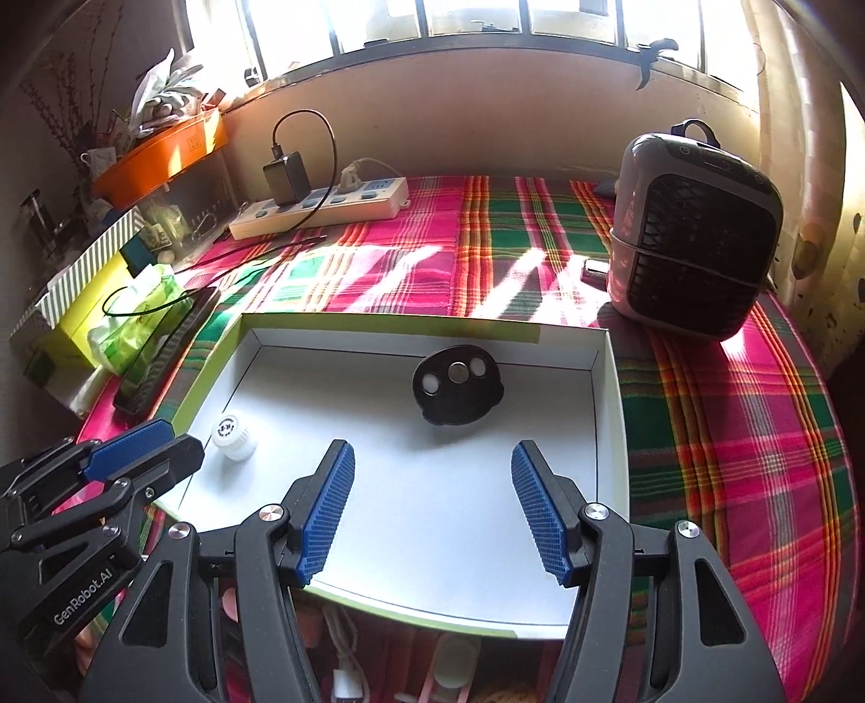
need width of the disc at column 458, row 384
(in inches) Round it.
2 in
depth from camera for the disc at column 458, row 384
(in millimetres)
169 mm
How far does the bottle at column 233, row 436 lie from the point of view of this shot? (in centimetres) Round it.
16 cm
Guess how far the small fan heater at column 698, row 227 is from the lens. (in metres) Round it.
0.13 m
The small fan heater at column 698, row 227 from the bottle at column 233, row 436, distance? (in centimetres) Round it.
29 cm
